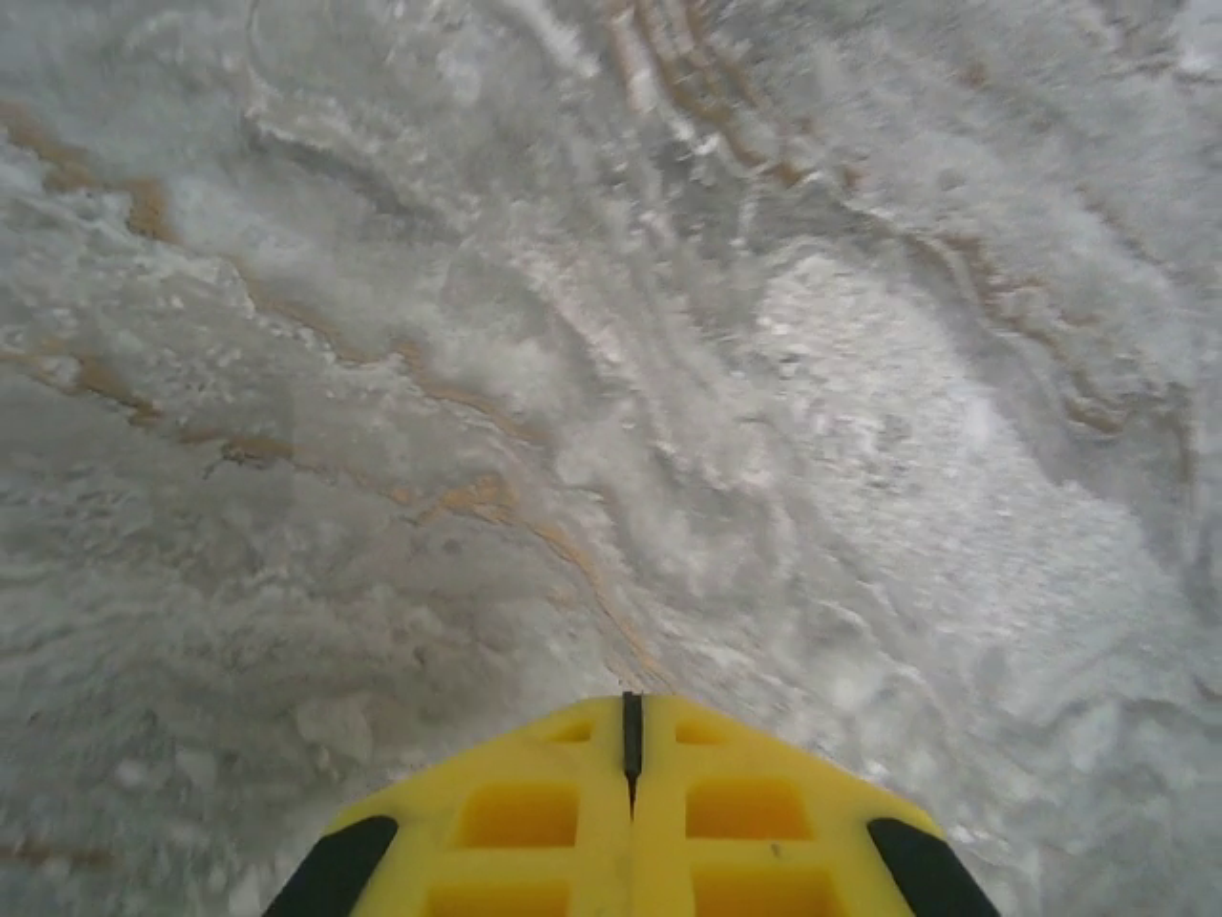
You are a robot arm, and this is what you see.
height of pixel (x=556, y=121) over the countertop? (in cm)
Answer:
Its height is 0.0 centimeters.
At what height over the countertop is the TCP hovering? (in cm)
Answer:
The tips are 2.0 centimeters up.
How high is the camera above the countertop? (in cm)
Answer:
It's 9.8 centimeters up.
